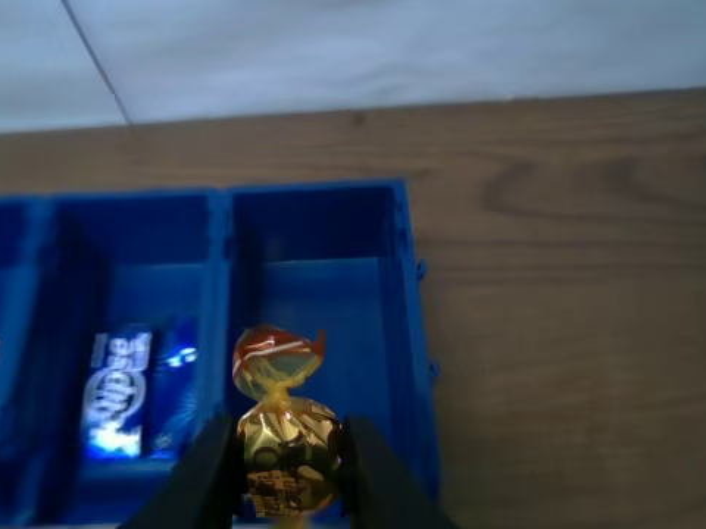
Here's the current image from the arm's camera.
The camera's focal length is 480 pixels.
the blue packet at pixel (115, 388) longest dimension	3 in
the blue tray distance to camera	10 in
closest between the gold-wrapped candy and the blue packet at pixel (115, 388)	the gold-wrapped candy
